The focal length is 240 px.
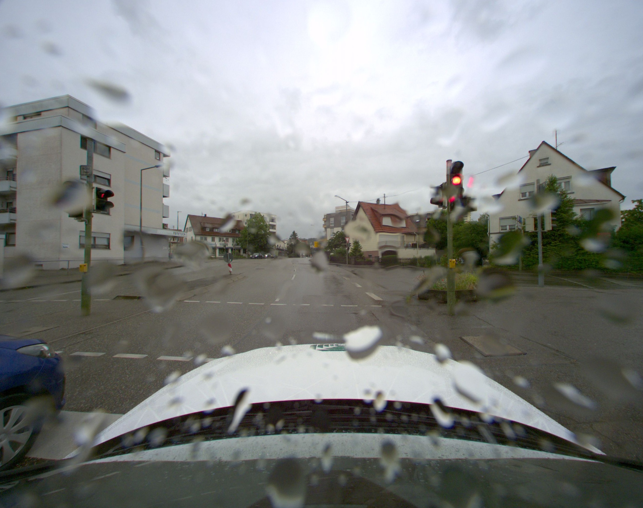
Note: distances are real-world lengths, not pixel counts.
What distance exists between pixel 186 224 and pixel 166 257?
4739 cm

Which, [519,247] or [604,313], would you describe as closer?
[604,313]

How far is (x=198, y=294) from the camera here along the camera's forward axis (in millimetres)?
8685

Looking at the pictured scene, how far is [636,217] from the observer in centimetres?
2420

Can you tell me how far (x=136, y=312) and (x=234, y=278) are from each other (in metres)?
6.99

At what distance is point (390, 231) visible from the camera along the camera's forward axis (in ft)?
110

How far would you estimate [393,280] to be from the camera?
42.9 feet

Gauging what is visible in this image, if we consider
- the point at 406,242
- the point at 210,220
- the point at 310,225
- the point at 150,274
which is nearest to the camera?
the point at 150,274

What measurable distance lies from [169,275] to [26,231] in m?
16.6

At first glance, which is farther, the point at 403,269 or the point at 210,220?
the point at 210,220

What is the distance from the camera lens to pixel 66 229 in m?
20.3

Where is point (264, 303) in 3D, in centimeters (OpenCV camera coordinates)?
(-186, 153, 729)

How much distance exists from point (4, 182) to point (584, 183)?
48444 millimetres

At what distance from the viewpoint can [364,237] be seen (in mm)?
35429

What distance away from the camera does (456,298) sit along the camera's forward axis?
21.8 feet

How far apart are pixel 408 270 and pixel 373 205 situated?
58.2 feet

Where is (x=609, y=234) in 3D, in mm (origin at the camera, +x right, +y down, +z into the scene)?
(21653, -1404, 18393)

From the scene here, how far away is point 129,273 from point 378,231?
86.6 feet

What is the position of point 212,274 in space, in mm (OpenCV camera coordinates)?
(-6702, 1274, 14258)

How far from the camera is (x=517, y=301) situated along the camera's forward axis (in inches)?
258

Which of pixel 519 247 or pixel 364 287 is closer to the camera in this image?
pixel 364 287

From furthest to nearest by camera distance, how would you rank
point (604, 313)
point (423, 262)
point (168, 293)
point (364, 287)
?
1. point (423, 262)
2. point (364, 287)
3. point (168, 293)
4. point (604, 313)

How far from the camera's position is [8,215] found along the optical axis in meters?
20.6
